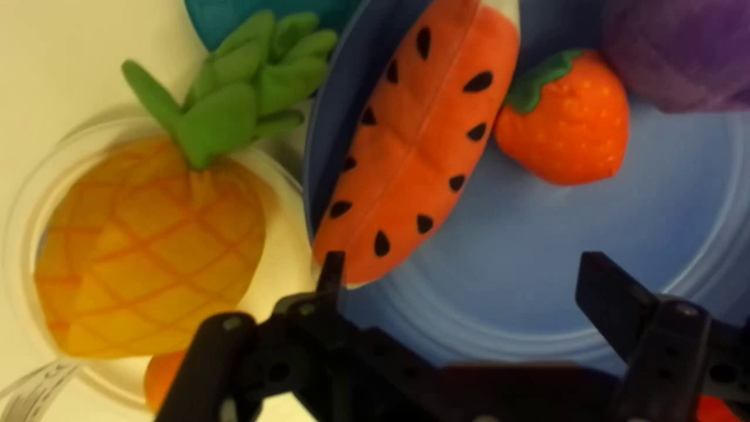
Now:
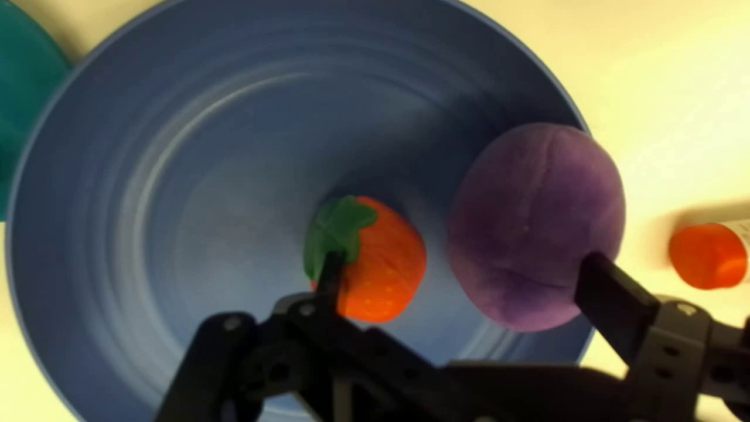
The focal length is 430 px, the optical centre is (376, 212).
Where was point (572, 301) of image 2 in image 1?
moved
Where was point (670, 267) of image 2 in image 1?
out of view
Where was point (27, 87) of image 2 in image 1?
out of view
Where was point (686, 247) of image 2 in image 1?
out of view
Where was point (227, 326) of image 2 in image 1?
on the gripper
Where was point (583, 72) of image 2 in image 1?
out of view
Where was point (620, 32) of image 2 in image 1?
out of view
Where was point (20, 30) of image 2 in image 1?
out of view
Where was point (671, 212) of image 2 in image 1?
out of view
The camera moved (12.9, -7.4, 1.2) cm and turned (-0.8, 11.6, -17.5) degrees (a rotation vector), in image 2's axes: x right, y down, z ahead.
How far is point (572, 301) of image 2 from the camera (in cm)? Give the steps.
Match in image 1: it moved, so can't triangulate
Estimated depth ≈ 15.9 cm
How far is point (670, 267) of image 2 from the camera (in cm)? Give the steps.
Match in image 1: out of view, so can't triangulate
Estimated depth ≈ 23.5 cm
